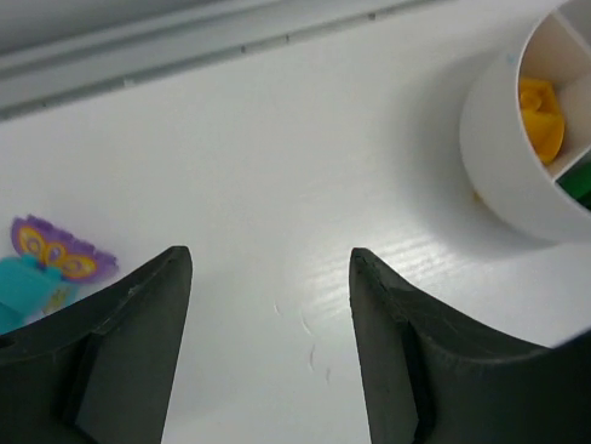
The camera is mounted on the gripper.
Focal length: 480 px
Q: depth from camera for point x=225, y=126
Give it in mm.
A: 336 mm
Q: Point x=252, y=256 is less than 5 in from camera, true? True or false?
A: False
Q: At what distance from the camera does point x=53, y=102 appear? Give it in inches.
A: 13.4 in
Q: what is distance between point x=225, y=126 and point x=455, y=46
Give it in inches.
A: 7.5 in
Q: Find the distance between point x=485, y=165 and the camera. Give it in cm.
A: 30.0 cm
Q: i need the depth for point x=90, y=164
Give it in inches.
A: 12.6 in
